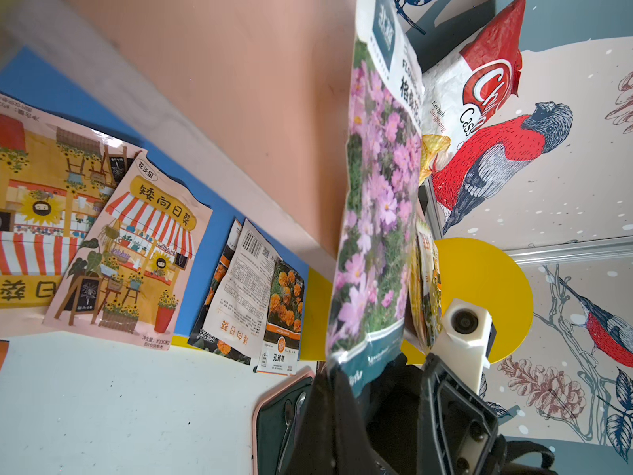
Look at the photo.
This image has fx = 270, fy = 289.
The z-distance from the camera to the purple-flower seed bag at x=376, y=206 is 4.3 inches.
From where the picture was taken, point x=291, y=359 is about 19.6 inches away.
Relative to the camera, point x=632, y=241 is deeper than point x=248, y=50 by 22.3 inches.
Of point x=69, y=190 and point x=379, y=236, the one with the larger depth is point x=69, y=190.
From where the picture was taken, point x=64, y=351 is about 13.4 inches away.
